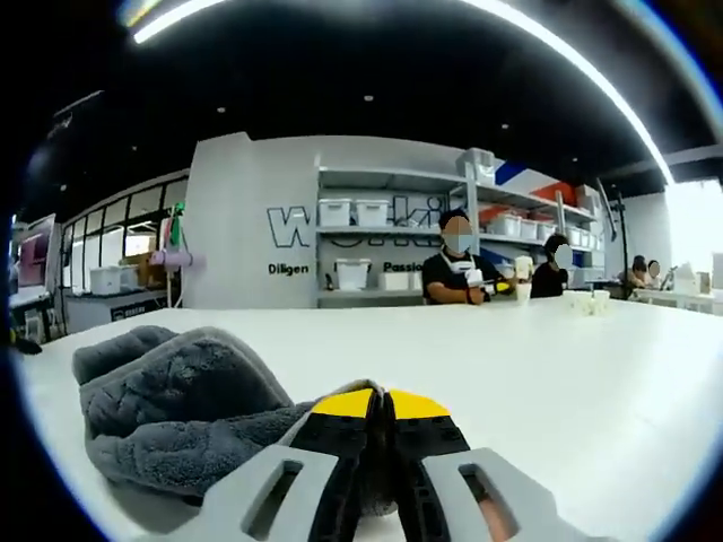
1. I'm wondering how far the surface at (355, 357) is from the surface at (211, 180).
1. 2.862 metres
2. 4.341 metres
1. 2.862 metres
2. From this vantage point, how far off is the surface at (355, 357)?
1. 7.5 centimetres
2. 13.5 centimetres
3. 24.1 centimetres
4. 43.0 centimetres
4. 43.0 centimetres
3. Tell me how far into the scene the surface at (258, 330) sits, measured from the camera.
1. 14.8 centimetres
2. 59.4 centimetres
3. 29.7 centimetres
2. 59.4 centimetres
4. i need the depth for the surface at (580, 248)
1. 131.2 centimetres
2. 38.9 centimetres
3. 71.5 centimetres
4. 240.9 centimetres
4. 240.9 centimetres
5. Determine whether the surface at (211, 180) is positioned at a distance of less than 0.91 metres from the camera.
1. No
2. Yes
1. No
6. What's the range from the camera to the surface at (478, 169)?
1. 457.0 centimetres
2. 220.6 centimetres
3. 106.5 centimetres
2. 220.6 centimetres
